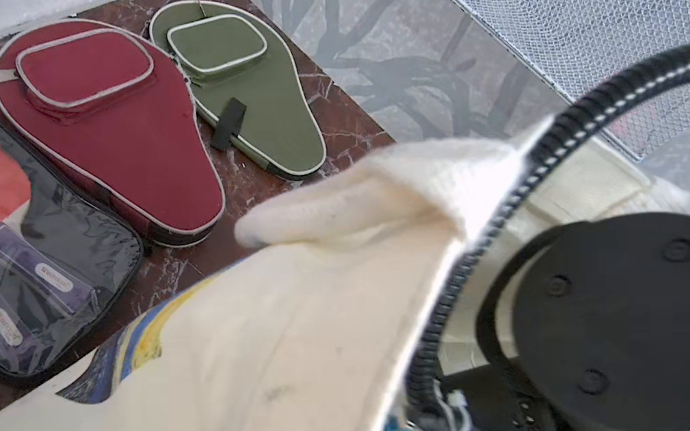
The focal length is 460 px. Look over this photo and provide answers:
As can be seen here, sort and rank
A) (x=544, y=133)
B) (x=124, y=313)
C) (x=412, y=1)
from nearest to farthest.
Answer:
1. (x=544, y=133)
2. (x=124, y=313)
3. (x=412, y=1)

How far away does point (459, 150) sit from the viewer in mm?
89

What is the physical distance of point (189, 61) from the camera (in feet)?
1.864

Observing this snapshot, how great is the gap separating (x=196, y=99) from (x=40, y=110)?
188 mm

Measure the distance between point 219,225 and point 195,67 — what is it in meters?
0.200

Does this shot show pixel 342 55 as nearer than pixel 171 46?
No

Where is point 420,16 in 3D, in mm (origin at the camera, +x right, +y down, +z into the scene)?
(90, -249, 718)

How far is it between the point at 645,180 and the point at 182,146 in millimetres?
383

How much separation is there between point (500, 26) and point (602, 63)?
0.376ft

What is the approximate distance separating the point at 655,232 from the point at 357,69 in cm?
68.2

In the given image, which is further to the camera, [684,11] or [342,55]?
[342,55]

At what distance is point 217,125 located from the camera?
1.811 ft

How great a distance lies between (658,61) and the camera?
103 millimetres

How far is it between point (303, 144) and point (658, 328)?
0.497 metres

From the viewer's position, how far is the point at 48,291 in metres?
0.327

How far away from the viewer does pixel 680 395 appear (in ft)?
0.423

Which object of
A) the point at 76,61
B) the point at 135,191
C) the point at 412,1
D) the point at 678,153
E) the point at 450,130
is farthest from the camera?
the point at 450,130

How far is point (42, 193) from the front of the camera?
37.8 centimetres

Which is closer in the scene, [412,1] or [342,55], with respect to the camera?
[412,1]

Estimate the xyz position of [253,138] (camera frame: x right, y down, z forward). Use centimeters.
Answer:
(-11.5, -8.7, 56.9)

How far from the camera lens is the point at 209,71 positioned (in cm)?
57.6

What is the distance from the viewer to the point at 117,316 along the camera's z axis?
378 millimetres

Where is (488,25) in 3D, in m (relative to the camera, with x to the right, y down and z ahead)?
(0.151, -0.196, 0.616)
